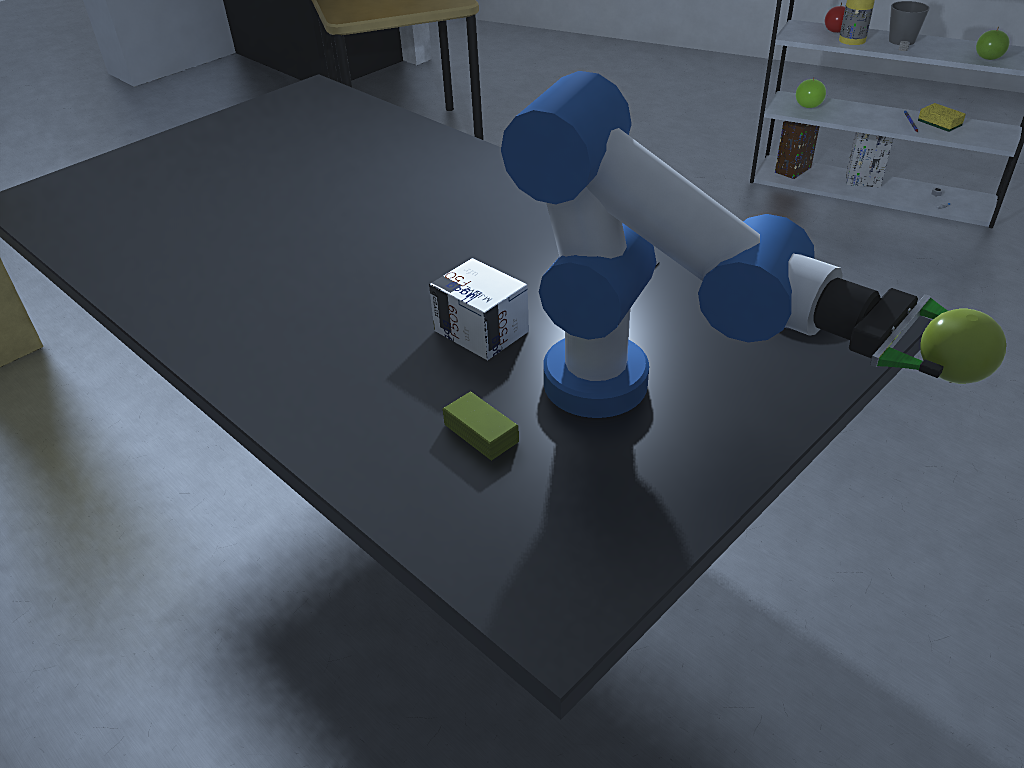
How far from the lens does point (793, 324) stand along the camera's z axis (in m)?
0.82

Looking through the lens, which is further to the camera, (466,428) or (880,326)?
(466,428)

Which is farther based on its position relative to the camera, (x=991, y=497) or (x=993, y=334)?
(x=991, y=497)

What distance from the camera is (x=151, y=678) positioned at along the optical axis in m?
1.41

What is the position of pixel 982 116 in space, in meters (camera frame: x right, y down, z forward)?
(1.531, -0.871, 2.852)

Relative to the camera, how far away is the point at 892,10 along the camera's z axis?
7.244 feet

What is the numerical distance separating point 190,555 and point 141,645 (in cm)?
18.8

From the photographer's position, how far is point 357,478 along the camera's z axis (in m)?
0.89

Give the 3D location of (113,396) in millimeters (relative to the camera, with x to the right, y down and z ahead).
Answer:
(-885, 28, 1945)

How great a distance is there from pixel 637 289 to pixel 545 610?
1.062ft

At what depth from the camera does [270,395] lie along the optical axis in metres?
0.99

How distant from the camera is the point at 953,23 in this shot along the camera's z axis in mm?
2952

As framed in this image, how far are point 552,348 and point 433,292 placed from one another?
0.16 m

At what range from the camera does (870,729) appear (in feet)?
4.25

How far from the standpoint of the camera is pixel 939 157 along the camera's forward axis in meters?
2.65

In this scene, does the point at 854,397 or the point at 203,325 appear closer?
the point at 854,397

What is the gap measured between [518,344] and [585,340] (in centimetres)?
15.7
